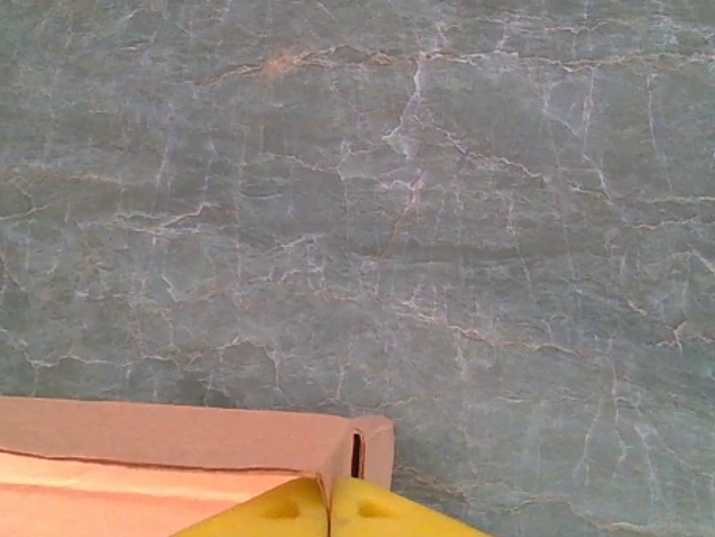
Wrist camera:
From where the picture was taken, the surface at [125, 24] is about 28.6 cm away.
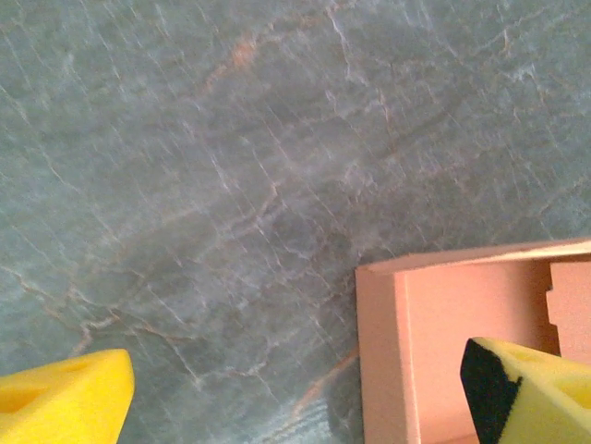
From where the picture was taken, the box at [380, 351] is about 17.0 cm away.
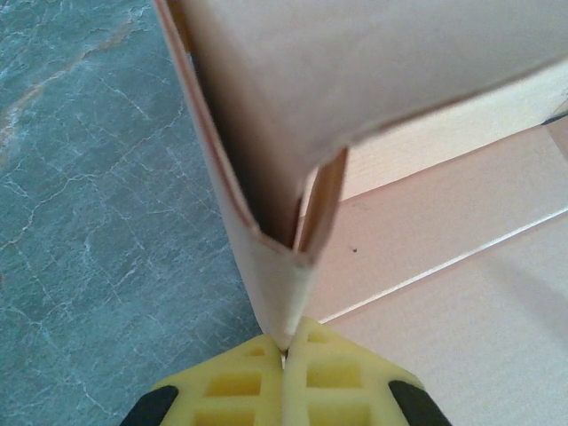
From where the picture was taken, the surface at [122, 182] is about 14.0 cm away.
